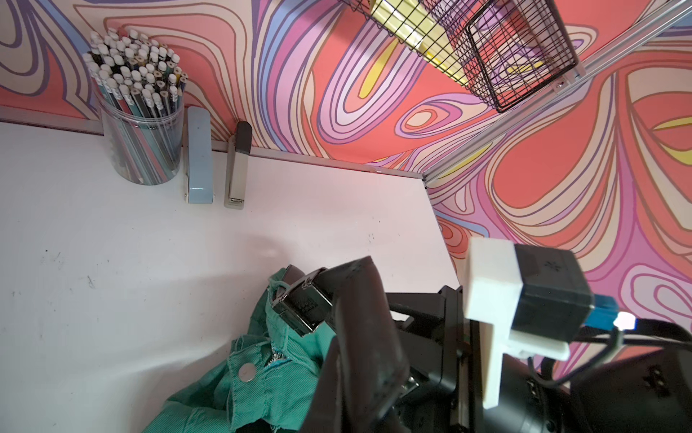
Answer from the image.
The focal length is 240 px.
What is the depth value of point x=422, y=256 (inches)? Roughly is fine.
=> roughly 27in
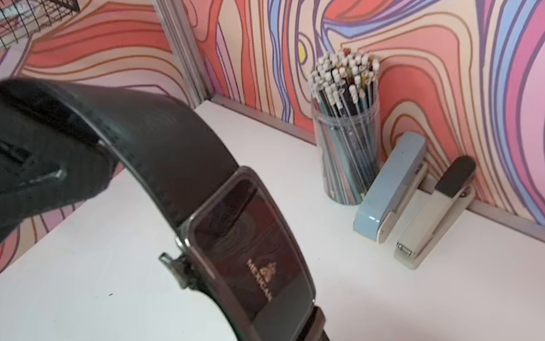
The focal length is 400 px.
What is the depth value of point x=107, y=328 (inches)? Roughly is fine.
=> roughly 20in
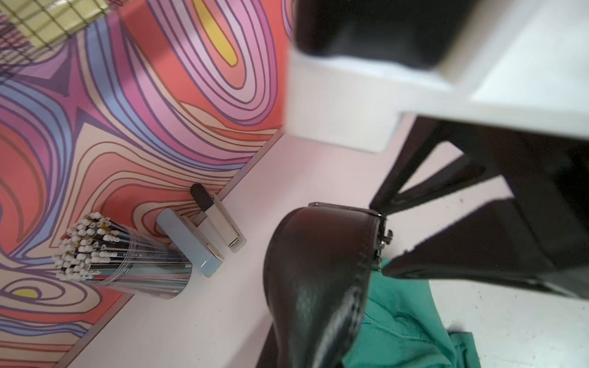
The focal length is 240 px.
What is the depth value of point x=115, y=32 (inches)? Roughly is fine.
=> roughly 12in
